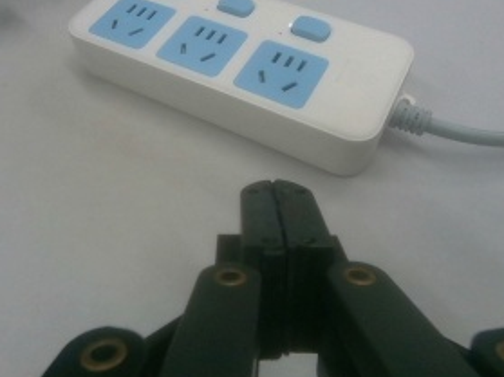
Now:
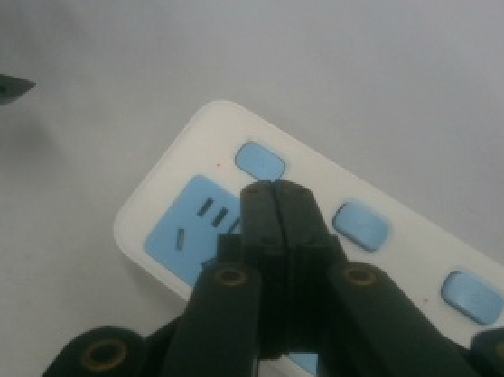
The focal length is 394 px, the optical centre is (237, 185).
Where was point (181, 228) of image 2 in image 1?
[115, 19]
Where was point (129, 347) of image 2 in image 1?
on the gripper
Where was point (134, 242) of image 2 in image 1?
[82, 30]
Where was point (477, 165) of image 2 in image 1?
[329, 7]
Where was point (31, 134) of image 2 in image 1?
[7, 20]
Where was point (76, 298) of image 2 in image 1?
[40, 103]
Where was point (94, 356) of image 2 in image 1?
on the gripper
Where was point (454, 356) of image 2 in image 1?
on the gripper
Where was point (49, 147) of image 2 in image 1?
[21, 25]
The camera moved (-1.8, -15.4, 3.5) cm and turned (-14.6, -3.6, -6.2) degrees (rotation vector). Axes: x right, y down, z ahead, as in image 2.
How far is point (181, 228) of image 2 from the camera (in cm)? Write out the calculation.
In image 1: (115, 19)
Lens distortion: small
Corrected for the turn = (115, 19) rotated by (14.6, 3.6, 6.2) degrees = (151, -126)
Disparity in y = -126 − 228 = -354 px
Pixels from centre = -126 − 185 = -311 px
Depth = (focal length × move down − pixels from centre × move ahead) ÷ disparity = (394 × (-15.4) − (-311) × 3.5) ÷ (-354) = (-6067.6 − (-1088.5)) ÷ (-354) = -4979.1 ÷ (-354) = 14.1 cm
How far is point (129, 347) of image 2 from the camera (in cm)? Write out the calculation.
In image 1: it moves with the camera, so can't triangulate
Estimated depth ≈ 5.7 cm
